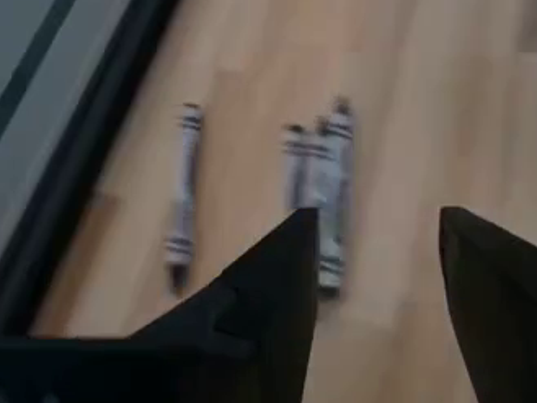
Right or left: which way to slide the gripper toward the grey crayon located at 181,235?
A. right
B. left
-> B
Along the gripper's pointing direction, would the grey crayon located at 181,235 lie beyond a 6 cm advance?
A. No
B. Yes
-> B
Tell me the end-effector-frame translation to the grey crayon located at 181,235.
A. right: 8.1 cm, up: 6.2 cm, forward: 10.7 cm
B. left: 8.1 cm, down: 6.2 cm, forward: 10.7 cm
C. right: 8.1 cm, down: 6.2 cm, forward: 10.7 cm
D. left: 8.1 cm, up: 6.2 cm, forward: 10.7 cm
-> B
